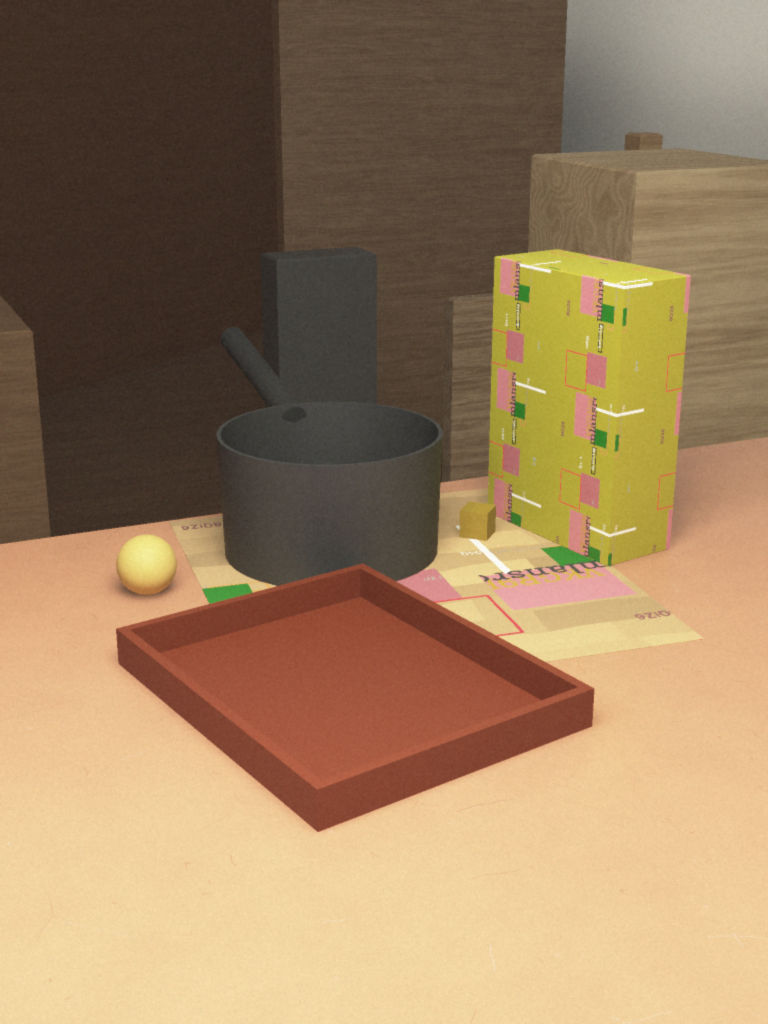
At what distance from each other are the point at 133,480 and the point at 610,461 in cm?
284.0

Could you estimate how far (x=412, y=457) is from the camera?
96.8 cm

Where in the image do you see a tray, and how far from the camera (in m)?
[351,690], 0.825 m

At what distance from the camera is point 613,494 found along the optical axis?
1.001 m

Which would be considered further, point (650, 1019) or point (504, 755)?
point (504, 755)

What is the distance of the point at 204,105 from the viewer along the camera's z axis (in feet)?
16.216

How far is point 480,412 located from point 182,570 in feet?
5.579

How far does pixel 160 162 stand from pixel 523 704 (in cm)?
430.0

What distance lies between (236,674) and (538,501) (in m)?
0.331

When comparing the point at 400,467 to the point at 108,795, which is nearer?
the point at 108,795

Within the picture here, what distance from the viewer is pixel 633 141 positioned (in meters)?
2.358

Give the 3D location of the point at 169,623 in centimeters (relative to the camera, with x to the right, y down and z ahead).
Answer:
(-13.8, 7.2, 87.2)

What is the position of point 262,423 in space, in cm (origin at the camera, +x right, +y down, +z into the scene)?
(-9.7, -7.0, 108.2)

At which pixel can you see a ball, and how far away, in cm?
(146, 564), 94.7 cm

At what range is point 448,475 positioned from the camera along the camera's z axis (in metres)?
2.690

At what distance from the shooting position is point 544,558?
103.6 cm

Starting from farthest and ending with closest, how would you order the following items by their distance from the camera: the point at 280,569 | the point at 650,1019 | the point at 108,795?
the point at 280,569 > the point at 108,795 > the point at 650,1019

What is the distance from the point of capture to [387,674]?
33.28 inches

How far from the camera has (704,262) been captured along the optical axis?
6.810ft
